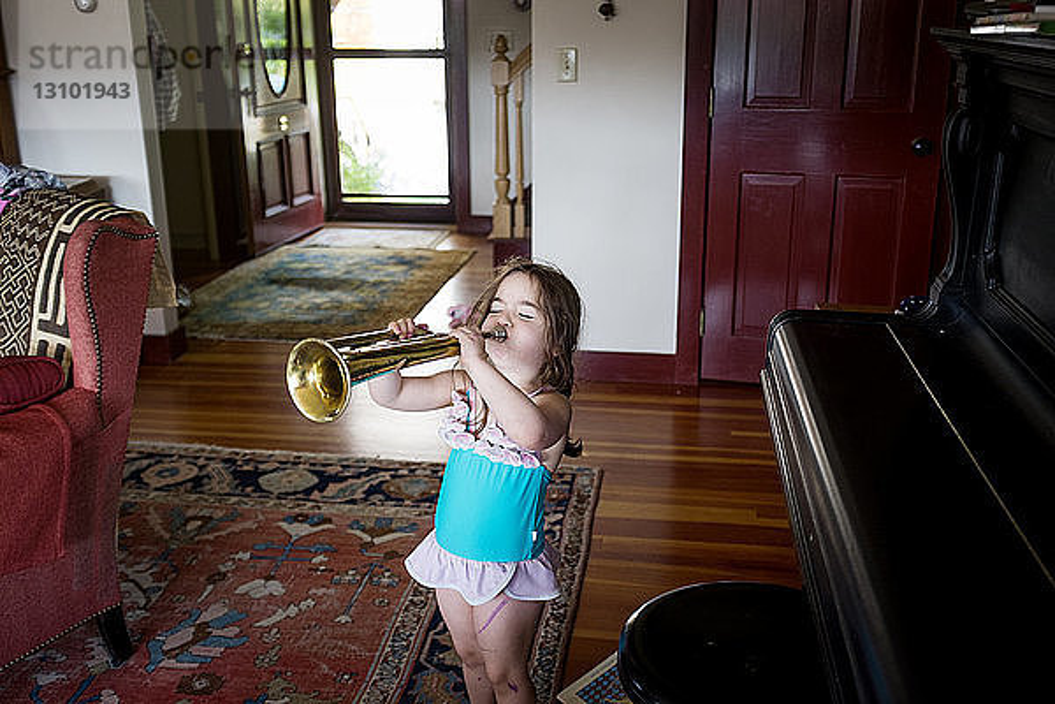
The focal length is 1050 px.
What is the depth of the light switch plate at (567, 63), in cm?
368.2
